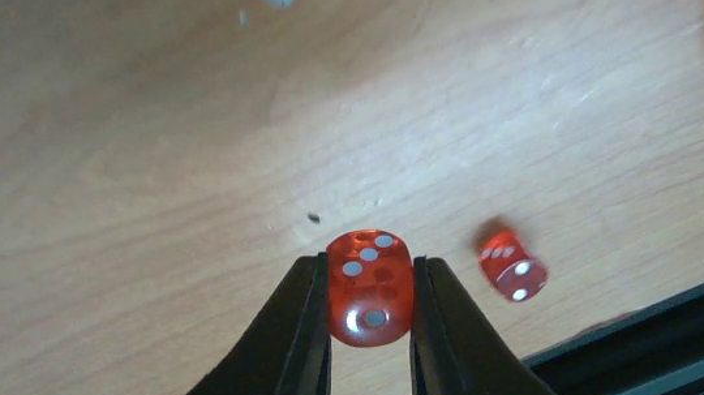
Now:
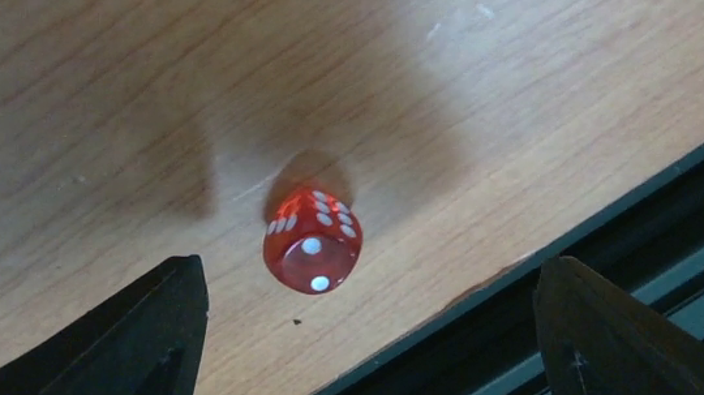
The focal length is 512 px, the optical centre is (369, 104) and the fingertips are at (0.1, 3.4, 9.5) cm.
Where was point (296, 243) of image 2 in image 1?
[514, 264]
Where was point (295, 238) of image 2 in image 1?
[513, 260]
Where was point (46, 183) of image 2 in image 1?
[358, 201]
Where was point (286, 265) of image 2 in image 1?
[500, 278]
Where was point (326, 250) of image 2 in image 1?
[531, 273]
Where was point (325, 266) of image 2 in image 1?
[528, 283]
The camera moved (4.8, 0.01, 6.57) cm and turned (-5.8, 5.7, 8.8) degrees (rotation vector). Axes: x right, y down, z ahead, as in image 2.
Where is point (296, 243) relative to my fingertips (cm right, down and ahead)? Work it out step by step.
Match in image 1: (514, 264)
Lens distortion: small
With the camera's turn undone = (514, 264) rotated by (5.8, -5.7, -8.8) degrees = (475, 187)
Shift in x = 475 − 296 = 179 px
Pixels from centre = 475 − 369 = 106 px
Depth = (focal length × move right − pixels from centre × move ahead) / shift = (512 × 4.8 − 106 × 6.57) / 179 = (2457.6 − 696.42) / 179 = 1761.18 / 179 = 9.8 cm
Right of the camera = (x − centre x) × depth / focal length = (296 − 369) × 9.8 / 512 = -1.4 cm
Down from the camera = (y − centre y) × depth / focal length = (243 − 104) × 9.8 / 512 = 2.7 cm
From the fingertips = (right, down, depth) − fingertips = (-1.4, 2.7, 9.8) − (0.1, 3.4, 9.5) = (-1.5, -0.7, 0.3) cm
Between the fingers? maybe
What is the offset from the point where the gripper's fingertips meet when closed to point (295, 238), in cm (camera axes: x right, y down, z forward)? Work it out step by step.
Match in image 1: (513, 260)
Lens distortion: small
With the camera's turn undone = (513, 260) rotated by (5.8, -5.7, -8.8) degrees = (474, 183)
Shift in x = 474 − 295 = 179 px
Pixels from centre = 474 − 369 = 105 px
Depth = (focal length × move right − pixels from centre × move ahead) / shift = (512 × 4.8 − 105 × 6.57) / 179 = (2457.6 − 689.85) / 179 = 1767.75 / 179 = 9.9 cm
Right of the camera = (x − centre x) × depth / focal length = (295 − 369) × 9.9 / 512 = -1.4 cm
Down from the camera = (y − centre y) × depth / focal length = (238 − 104) × 9.9 / 512 = 2.6 cm
From the fingertips = (right, down, depth) − fingertips = (-1.4, 2.6, 9.9) − (0.1, 3.4, 9.5) = (-1.5, -0.8, 0.4) cm
Between the fingers? maybe
